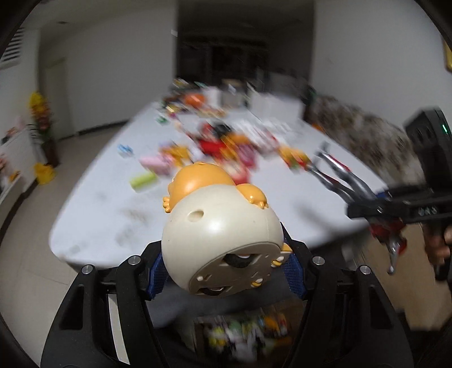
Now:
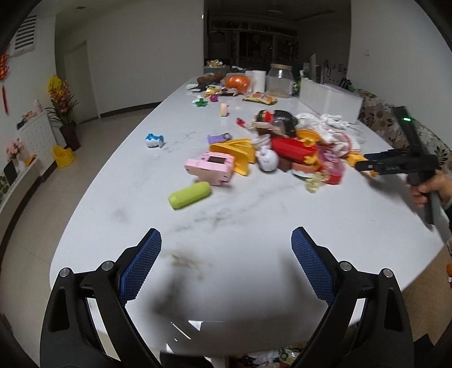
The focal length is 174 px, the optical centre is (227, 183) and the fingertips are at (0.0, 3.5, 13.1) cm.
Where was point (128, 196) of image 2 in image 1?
[108, 187]
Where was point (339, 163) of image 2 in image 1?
[254, 157]
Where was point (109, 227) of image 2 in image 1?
[95, 205]
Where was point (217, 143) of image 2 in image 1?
[163, 148]
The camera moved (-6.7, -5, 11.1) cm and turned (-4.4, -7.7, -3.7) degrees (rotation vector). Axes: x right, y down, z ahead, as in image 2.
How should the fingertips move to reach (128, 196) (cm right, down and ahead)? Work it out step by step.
Same point in image 1: (108, 187)
Lens distortion: too large to triangulate
Estimated depth ≈ 20.9 cm
Right of the camera ≈ -13.4 cm
Down from the camera ≈ 1.8 cm
From the fingertips = (right, down, depth) - fingertips = (-13.4, 1.8, 20.9) - (0.0, 3.5, 13.1) = (-13.4, -1.7, 7.8) cm
Between the fingers? no
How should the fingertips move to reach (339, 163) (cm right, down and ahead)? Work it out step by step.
Same point in image 1: (254, 157)
Lens distortion: too large to triangulate
Estimated depth ≈ 22.4 cm
Right of the camera ≈ 17.1 cm
Down from the camera ≈ -3.0 cm
From the fingertips = (right, down, depth) - fingertips = (17.1, -3.0, 22.4) - (0.0, 3.5, 13.1) = (17.1, -6.5, 9.3) cm
Between the fingers? no
